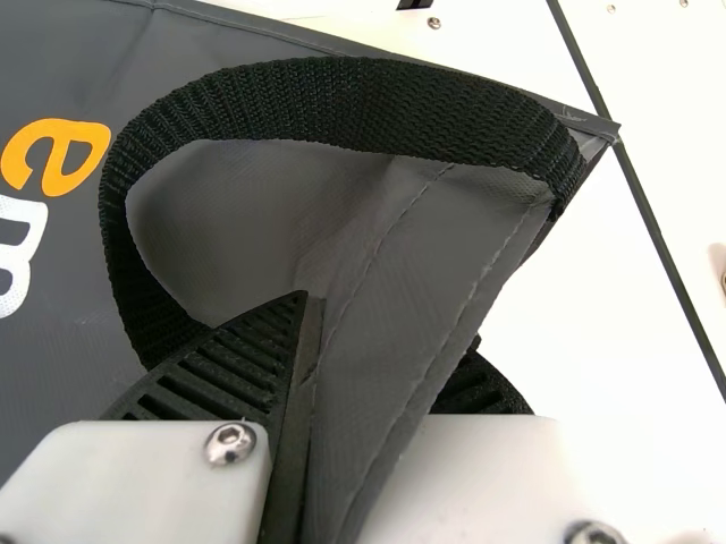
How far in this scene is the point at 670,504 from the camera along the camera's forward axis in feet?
1.32

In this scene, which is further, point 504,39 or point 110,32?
point 504,39

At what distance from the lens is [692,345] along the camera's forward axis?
0.45m

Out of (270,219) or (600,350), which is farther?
(600,350)

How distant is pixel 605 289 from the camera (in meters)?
0.43

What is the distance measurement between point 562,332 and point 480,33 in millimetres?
314

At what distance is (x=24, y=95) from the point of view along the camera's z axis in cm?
29.9

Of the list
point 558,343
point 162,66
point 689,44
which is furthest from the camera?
point 689,44

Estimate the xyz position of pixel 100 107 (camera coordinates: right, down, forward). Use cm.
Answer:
(-18.3, -11.0, 30.6)

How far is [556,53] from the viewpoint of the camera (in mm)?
486

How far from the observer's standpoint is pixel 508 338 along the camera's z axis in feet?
1.28

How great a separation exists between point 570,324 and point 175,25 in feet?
1.39

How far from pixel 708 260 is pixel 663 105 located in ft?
0.62

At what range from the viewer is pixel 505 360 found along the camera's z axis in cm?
38.4

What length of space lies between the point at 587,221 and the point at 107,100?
1.431 feet

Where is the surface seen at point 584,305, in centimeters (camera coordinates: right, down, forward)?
(21.3, 3.9, 42.3)

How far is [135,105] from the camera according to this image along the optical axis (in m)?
0.31

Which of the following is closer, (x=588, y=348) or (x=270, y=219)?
(x=270, y=219)

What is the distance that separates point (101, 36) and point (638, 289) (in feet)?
1.73

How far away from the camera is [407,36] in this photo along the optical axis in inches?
16.83

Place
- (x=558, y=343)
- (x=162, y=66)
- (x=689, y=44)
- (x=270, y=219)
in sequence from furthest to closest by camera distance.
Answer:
(x=689, y=44) → (x=558, y=343) → (x=162, y=66) → (x=270, y=219)

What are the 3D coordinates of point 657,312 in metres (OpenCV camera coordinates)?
(0.300, 0.048, 0.447)

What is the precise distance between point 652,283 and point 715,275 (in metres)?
0.09
